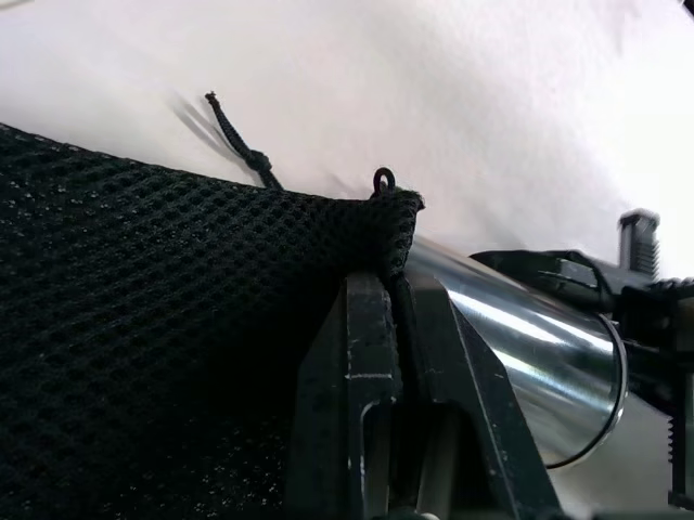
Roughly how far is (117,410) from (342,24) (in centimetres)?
19.4

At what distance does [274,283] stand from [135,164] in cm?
4.6

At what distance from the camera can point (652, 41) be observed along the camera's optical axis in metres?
0.360

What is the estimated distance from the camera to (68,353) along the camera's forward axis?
0.081m

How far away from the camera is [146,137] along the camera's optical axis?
0.142 meters

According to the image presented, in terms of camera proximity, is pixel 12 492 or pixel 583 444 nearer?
pixel 12 492

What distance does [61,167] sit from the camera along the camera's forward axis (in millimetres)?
94

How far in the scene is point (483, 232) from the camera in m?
0.194

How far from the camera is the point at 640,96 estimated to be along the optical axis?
12.25 inches

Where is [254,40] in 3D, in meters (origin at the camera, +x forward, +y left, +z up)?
(0.177, 0.039, 0.093)

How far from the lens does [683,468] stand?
0.124 metres

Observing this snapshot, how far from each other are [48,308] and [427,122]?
0.174 metres

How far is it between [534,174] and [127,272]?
0.204 meters

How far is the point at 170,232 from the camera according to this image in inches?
3.93

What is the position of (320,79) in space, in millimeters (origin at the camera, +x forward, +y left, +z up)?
(185, 12, 80)

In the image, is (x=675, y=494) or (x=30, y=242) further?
(x=675, y=494)

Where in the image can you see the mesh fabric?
[164, 326]

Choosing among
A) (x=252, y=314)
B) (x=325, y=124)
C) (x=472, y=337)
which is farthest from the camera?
(x=325, y=124)
